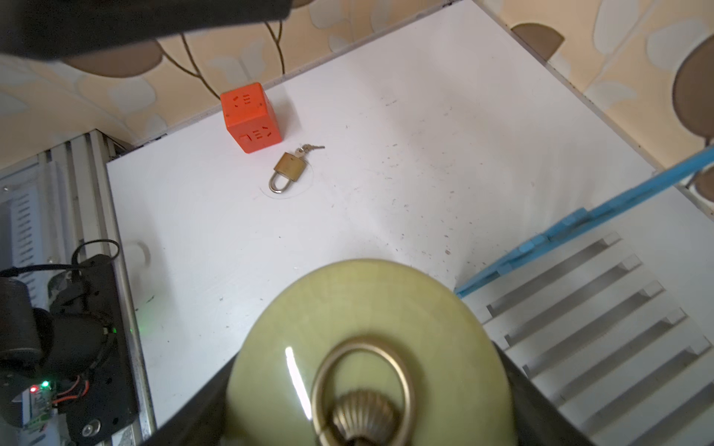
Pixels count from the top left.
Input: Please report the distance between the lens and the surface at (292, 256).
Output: Approx. 13.0 inches
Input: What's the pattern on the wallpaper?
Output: Brown and pale rounded leaf or petal shapes
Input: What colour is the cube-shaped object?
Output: The cube-shaped object is orange-red.
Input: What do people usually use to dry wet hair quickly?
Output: A hair dryer
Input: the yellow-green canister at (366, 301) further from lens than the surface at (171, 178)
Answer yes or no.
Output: No
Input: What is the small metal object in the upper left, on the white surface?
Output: A padlock with a key in it
